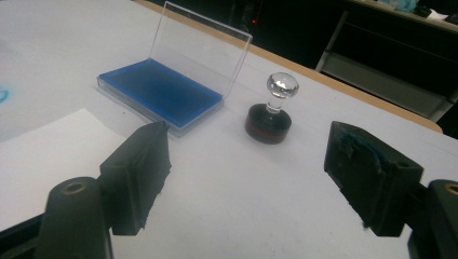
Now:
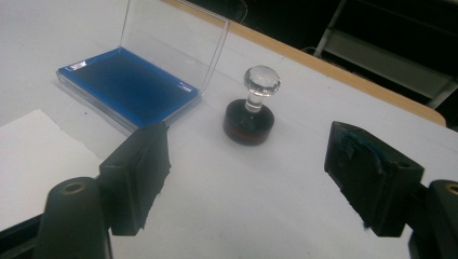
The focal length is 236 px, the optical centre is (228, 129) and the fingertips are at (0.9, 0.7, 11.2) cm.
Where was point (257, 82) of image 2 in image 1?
[279, 85]
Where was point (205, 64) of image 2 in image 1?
[228, 74]
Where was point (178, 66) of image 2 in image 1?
[203, 75]
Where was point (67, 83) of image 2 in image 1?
[106, 87]
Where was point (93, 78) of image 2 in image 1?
[129, 83]
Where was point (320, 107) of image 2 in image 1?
[328, 113]
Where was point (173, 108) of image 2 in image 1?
[201, 110]
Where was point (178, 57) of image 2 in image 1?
[202, 68]
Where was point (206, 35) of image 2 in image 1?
[227, 50]
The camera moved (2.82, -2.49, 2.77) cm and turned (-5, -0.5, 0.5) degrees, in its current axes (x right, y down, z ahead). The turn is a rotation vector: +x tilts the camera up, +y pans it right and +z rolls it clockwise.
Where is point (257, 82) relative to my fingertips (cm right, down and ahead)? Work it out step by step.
Match in image 1: (279, 85)
Lens distortion: small
Without the rotation = (279, 85) rotated by (5, 0.5, -0.5) degrees = (282, 63)
Shift in x = 282 − 257 = 25 px
Pixels from centre = 282 − 228 = 54 px
Depth = (focal length × move right − pixels from centre × move ahead) / shift = (236 × 2.82 − 54 × 2.77) / 25 = (665.52 − 149.58) / 25 = 515.94 / 25 = 20.6 cm
Right of the camera = (x − centre x) × depth / focal length = (257 − 228) × 20.6 / 236 = 2.5 cm
Down from the camera = (y − centre y) × depth / focal length = (82 − 129) × 20.6 / 236 = -4.1 cm
Offset = (right, down, depth) − fingertips = (2.5, -4.1, 20.6) − (0.9, 0.7, 11.2) = (1.6, -4.8, 9.4) cm
Between the fingers? no
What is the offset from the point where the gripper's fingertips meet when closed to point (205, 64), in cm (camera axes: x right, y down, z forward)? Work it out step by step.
Match in image 1: (228, 74)
Lens distortion: small
Without the rotation = (228, 74) rotated by (5, 0.5, -0.5) degrees = (230, 52)
Shift in x = 230 − 205 = 25 px
Pixels from centre = 230 − 228 = 2 px
Depth = (focal length × move right − pixels from centre × move ahead) / shift = (236 × 2.82 − 2 × 2.77) / 25 = (665.52 − 5.54) / 25 = 659.98 / 25 = 26.4 cm
Right of the camera = (x − centre x) × depth / focal length = (205 − 228) × 26.4 / 236 = -2.6 cm
Down from the camera = (y − centre y) × depth / focal length = (64 − 129) × 26.4 / 236 = -7.3 cm
Offset = (right, down, depth) − fingertips = (-2.6, -7.3, 26.4) − (0.9, 0.7, 11.2) = (-3.5, -8.0, 15.2) cm
Between the fingers? no
